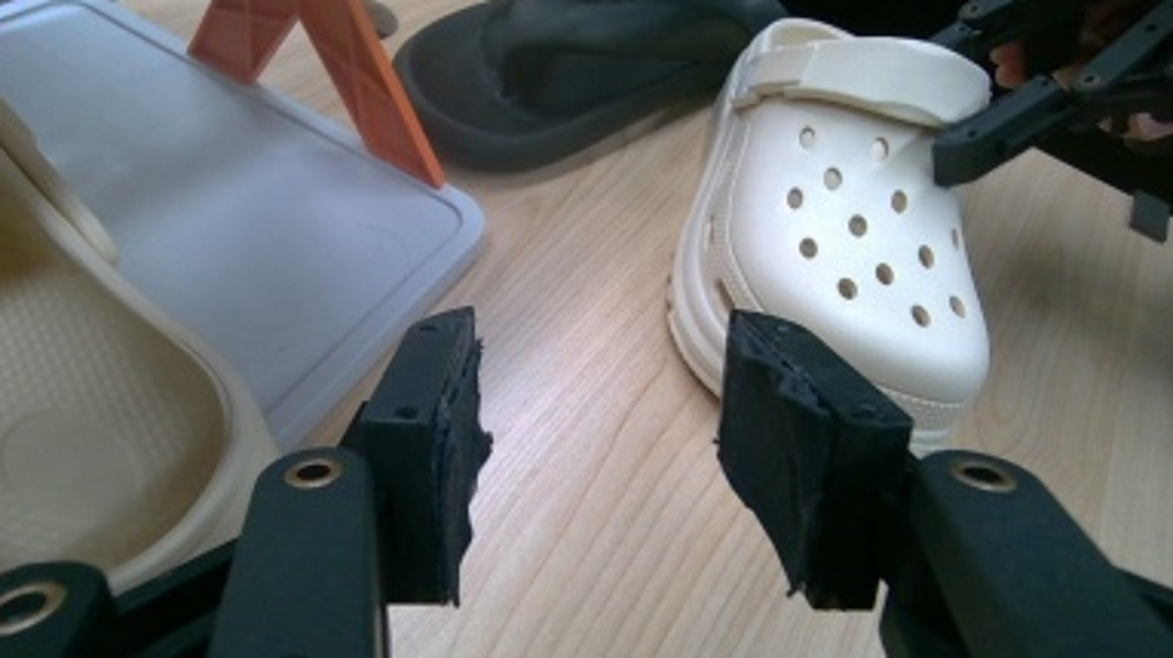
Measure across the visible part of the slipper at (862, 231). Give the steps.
Physical size ≈ 10.6 cm
Edge pixels: (703, 189), (967, 259)
Size in the image = √((967 - 703)² + (259 - 189)²) = 273 px
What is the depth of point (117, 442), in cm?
16.6
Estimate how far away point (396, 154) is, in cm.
28.6
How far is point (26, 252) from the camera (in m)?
0.180
